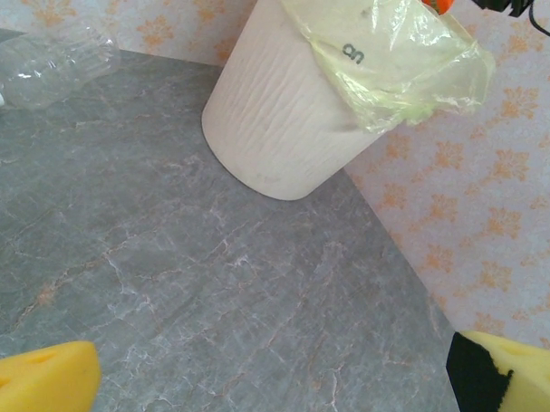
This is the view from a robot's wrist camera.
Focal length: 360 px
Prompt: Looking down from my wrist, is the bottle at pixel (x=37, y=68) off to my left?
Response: Yes

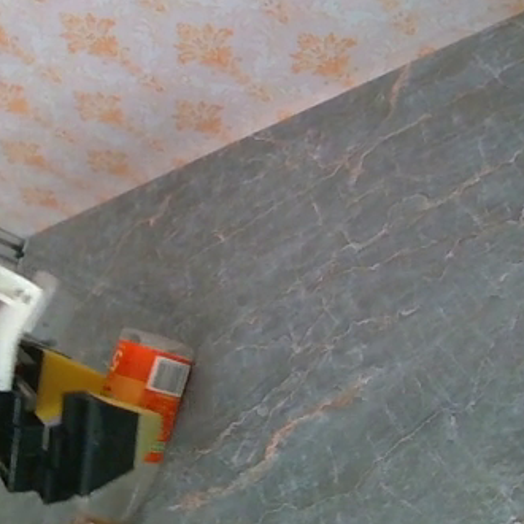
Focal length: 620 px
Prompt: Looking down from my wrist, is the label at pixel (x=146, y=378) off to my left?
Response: Yes

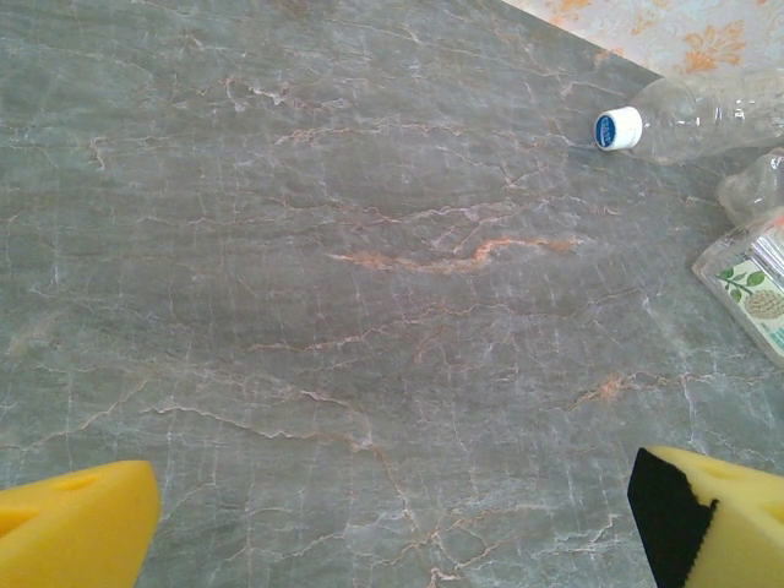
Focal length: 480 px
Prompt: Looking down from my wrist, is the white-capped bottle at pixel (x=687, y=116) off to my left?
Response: No

